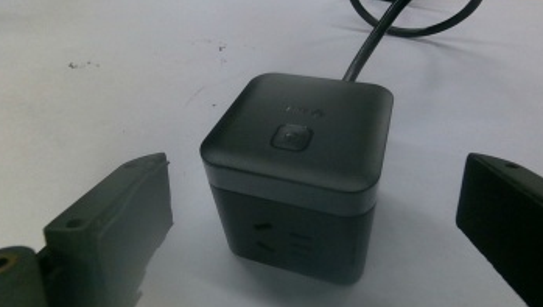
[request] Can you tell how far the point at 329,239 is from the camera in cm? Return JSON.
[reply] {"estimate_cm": 11.4}
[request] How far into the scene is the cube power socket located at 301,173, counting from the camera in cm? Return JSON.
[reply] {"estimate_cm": 10.3}
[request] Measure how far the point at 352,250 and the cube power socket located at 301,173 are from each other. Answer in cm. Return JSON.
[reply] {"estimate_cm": 3.5}
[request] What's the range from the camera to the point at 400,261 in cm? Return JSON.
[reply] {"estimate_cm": 14.0}
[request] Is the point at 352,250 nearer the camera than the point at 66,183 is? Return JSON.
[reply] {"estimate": true}
